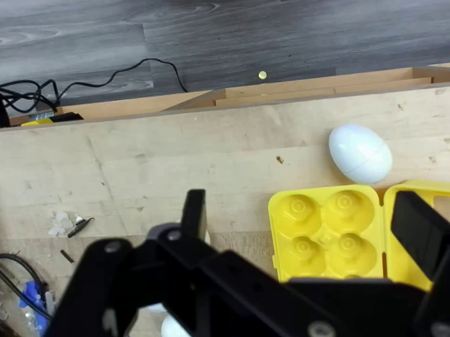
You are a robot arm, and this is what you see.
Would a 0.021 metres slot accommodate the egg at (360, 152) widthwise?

no

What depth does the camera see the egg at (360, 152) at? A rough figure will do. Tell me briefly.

The distance from the camera to the egg at (360, 152) is 12 inches.

